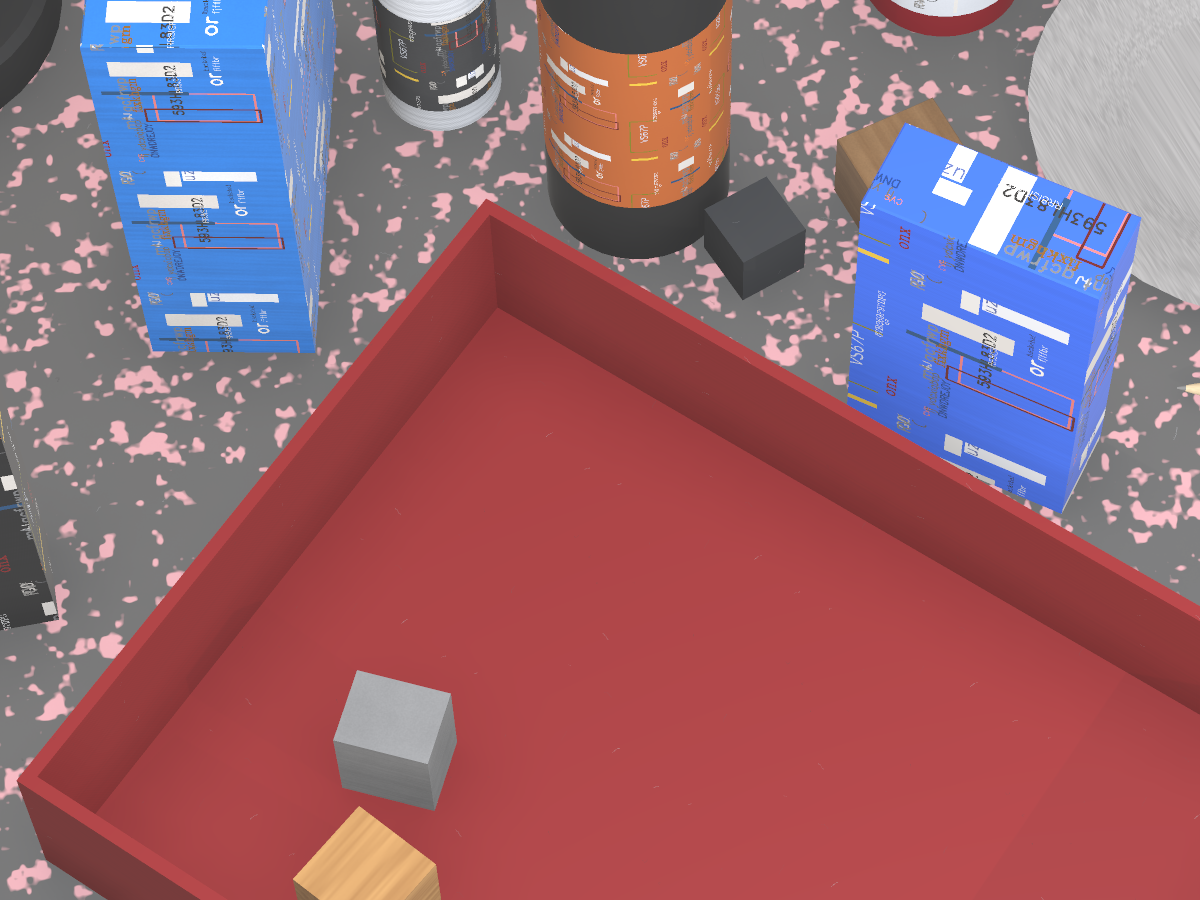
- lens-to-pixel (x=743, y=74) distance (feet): 5.5
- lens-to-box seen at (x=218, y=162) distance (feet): 4.9
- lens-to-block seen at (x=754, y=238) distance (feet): 5.3
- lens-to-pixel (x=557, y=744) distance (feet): 5.0
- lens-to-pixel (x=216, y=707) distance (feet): 5.1
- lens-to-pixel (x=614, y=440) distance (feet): 5.3
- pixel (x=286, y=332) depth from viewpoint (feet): 5.3
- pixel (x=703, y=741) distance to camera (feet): 5.0
